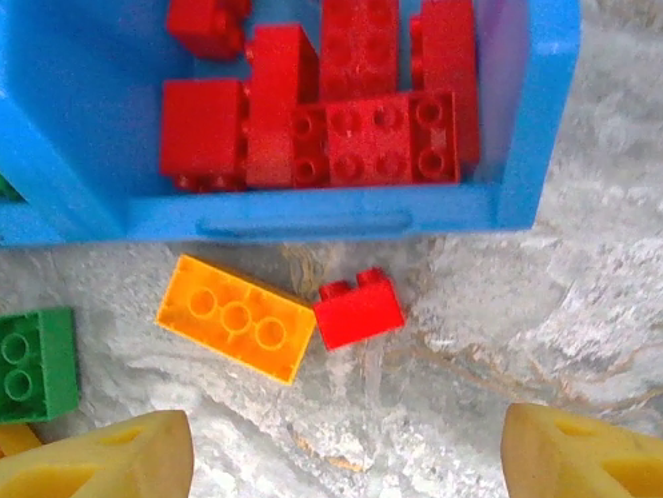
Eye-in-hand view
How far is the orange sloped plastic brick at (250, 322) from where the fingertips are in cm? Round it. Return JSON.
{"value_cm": 13}
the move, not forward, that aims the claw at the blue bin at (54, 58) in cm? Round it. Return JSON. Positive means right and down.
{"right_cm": -8, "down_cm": -5}
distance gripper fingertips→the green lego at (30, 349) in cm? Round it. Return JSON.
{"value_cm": 19}
